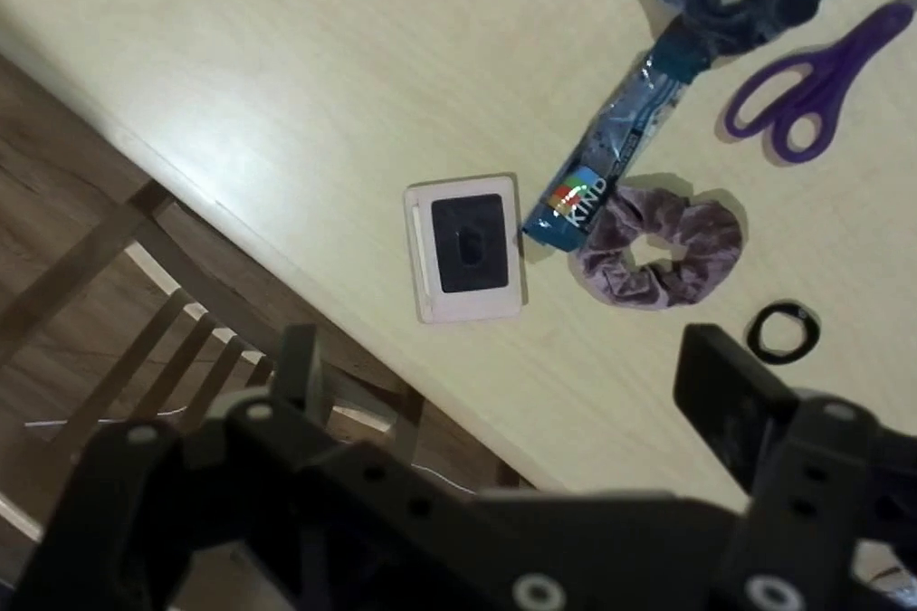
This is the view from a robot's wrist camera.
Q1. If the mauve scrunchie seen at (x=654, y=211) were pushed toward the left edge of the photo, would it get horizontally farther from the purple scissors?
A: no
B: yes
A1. B

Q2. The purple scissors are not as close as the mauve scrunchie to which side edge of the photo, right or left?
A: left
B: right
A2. A

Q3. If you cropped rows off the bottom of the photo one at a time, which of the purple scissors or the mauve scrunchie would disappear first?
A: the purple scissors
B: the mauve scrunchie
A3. B

